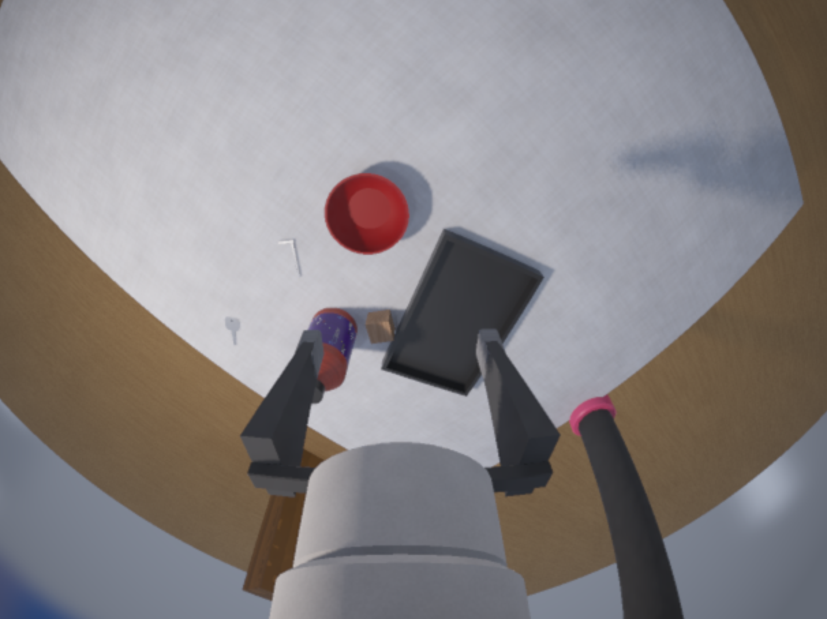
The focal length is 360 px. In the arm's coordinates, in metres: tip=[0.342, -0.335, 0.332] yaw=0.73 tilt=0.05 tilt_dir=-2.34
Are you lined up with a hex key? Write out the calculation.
Hex key: at (294, 251)
Spot straight below the gripper: (410, 210)
Offset right in the picture: about -0.151 m
Offset up in the picture: about -0.052 m
Picture right, in the arm's axes = (cos(yaw), sin(yaw)) = (cos(0.73), sin(0.73)) = (0.745, 0.667)
Picture up, in the arm's axes = (-sin(yaw), cos(yaw)) = (-0.667, 0.745)
Move = offset right * picture right + offset up * picture up = -0.151 * (0.745, 0.667) + (-0.052) * (-0.667, 0.745) = (-0.078, -0.139) m
Goal = tip + move = (0.342, -0.335) + (-0.078, -0.139) = (0.264, -0.474) m
Length of the move = sqrt((-0.078)^2 + (-0.139)^2) = 0.159 m
Lined up (within 0.02 m)? 0.159 >= 0.02, so no
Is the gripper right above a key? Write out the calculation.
Key: at (232, 326)
Spot straight below the gripper: (410, 210)
Offset right in the picture: about -0.273 m
Offset up in the picture: about -0.173 m
Picture right, in the arm's axes = (cos(yaw), sin(yaw)) = (cos(0.73), sin(0.73)) = (0.745, 0.667)
Picture up, in the arm's axes = (-sin(yaw), cos(yaw)) = (-0.667, 0.745)
Move = offset right * picture right + offset up * picture up = -0.273 * (0.745, 0.667) + (-0.173) * (-0.667, 0.745) = (-0.088, -0.311) m
Goal = tip + move = (0.342, -0.335) + (-0.088, -0.311) = (0.254, -0.646) m
Length of the move = sqrt((-0.088)^2 + (-0.311)^2) = 0.323 m
Lined up (within 0.02 m)? 0.323 >= 0.02, so no
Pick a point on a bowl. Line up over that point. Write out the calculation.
Bowl: at (366, 213)
Spot straight below the gripper: (410, 210)
Offset right in the picture: about -0.053 m
Offset up in the picture: about -0.004 m
Picture right, in the arm's axes = (cos(yaw), sin(yaw)) = (cos(0.73), sin(0.73)) = (0.745, 0.667)
Picture up, in the arm's axes = (-sin(yaw), cos(yaw)) = (-0.667, 0.745)
Move = offset right * picture right + offset up * picture up = -0.053 * (0.745, 0.667) + (-0.004) * (-0.667, 0.745) = (-0.037, -0.038) m
Goal = tip + move = (0.342, -0.335) + (-0.037, -0.038) = (0.305, -0.373) m
Length of the move = sqrt((-0.037)^2 + (-0.038)^2) = 0.053 m
Already lined up (within 0.02 m)? 0.053 >= 0.02, so no
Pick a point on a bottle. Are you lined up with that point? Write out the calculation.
Bottle: at (335, 348)
Spot straight below the gripper: (410, 210)
Offset right in the picture: about -0.087 m
Offset up in the picture: about -0.144 m
Picture right, in the arm's axes = (cos(yaw), sin(yaw)) = (cos(0.73), sin(0.73)) = (0.745, 0.667)
Picture up, in the arm's axes = (-sin(yaw), cos(yaw)) = (-0.667, 0.745)
Move = offset right * picture right + offset up * picture up = -0.087 * (0.745, 0.667) + (-0.144) * (-0.667, 0.745) = (0.031, -0.165) m
Goal = tip + move = (0.342, -0.335) + (0.031, -0.165) = (0.373, -0.500) m
Length of the move = sqrt(0.031^2 + (-0.165)^2) = 0.168 m
Lined up (within 0.02 m)? 0.168 >= 0.02, so no
